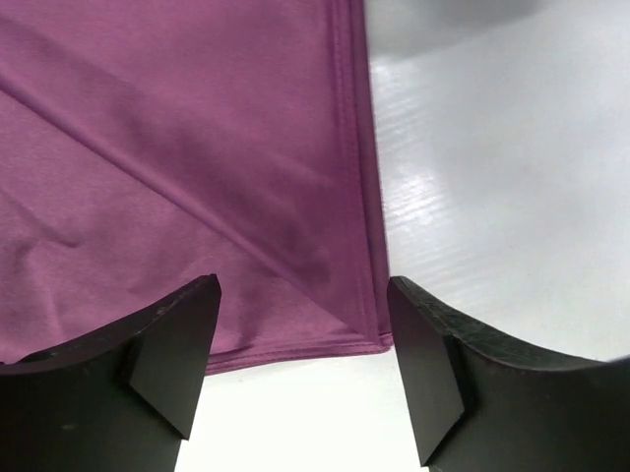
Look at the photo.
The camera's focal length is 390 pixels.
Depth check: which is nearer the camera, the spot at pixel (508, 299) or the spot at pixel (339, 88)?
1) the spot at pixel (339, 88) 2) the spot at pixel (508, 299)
1

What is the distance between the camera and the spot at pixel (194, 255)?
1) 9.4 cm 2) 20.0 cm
2

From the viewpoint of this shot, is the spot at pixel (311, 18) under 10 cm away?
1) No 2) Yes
1

